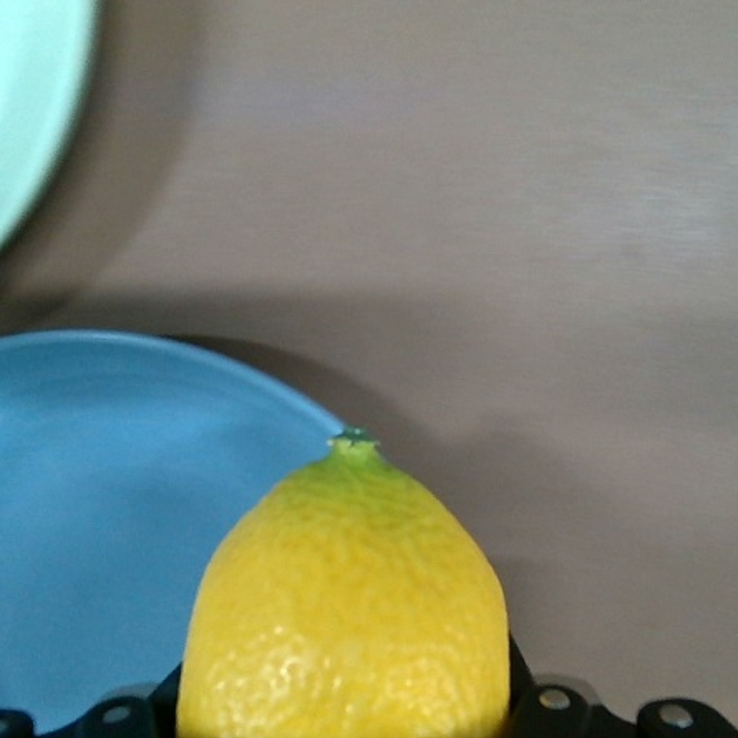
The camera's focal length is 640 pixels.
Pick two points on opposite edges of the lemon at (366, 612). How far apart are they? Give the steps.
True size ~ 5.6 cm
Opposite edges: (193, 612), (504, 612)
Apparent size = 504 - 193 = 311 px
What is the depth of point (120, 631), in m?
0.191
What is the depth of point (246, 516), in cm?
12.2
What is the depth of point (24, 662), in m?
0.195
